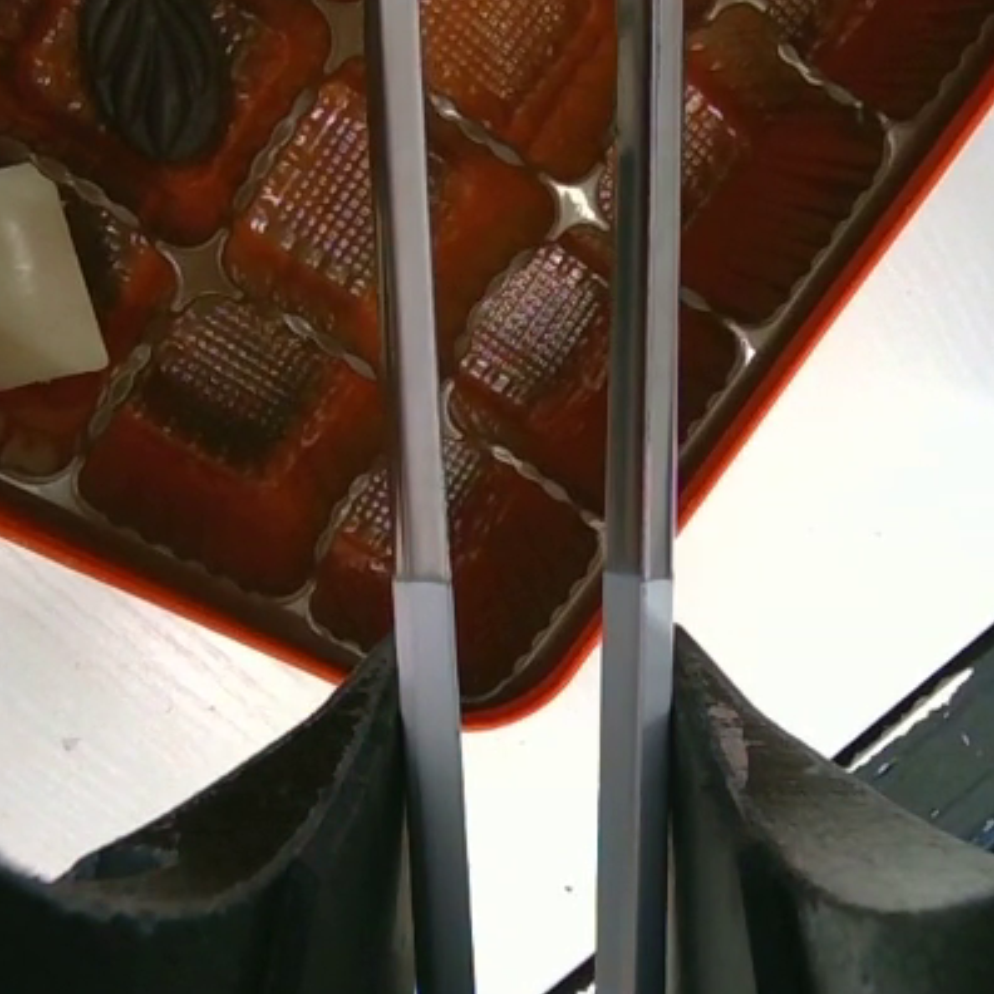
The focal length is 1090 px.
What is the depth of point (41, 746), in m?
0.236
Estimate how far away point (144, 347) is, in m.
0.202
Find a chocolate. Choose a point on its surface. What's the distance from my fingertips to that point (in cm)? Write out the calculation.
Where the fingertips would meet: at (539, 646), depth ≈ 14.9 cm
Chocolate: at (149, 41), depth ≈ 17.5 cm
Forward = object depth − fingertip depth = 17.5 − 14.9 = 2.6 cm
Right of the fingertips ≈ -6.4 cm
Down from the fingertips ≈ -9.5 cm
Distance = √(forward² + right² + down²) = √(2.6² + (-6.4)² + (-9.5)²) = 11.7 cm
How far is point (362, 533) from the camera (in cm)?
21.0
